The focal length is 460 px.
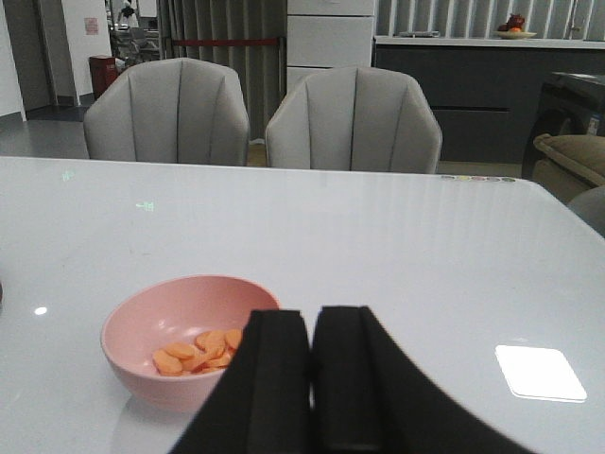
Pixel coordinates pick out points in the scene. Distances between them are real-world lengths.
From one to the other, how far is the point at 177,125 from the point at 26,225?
2.725 ft

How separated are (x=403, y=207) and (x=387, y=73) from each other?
0.73 m

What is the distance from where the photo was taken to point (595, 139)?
1511mm

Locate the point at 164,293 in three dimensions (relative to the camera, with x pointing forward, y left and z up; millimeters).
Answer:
(409, 118, -68)

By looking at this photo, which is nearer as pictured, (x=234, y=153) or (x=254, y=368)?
(x=254, y=368)

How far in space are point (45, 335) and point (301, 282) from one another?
0.26 meters

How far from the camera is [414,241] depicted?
2.077 feet

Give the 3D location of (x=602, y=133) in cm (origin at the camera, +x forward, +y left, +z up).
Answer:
(160.8, -103.7, 28.2)

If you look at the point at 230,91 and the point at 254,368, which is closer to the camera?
the point at 254,368

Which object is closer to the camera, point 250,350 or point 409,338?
point 250,350

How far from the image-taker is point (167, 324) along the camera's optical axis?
41.1cm

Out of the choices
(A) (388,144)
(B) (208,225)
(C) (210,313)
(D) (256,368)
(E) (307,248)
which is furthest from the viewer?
(A) (388,144)

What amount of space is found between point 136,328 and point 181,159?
1118 millimetres

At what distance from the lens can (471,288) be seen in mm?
525

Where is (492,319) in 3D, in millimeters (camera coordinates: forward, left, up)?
(471, -194, -104)

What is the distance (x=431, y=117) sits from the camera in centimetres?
124.0

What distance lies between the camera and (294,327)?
10.7cm

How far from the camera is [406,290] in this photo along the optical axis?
20.38 inches

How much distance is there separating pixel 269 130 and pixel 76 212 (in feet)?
2.16

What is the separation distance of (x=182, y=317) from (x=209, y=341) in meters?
0.04

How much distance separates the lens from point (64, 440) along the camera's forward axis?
32.6cm

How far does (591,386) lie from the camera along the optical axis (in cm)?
38.6

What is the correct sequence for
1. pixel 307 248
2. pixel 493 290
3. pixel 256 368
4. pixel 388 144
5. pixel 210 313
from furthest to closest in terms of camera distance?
pixel 388 144 → pixel 307 248 → pixel 493 290 → pixel 210 313 → pixel 256 368
